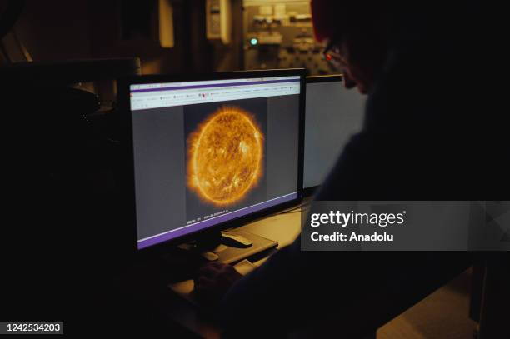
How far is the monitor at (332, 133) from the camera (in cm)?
144.6
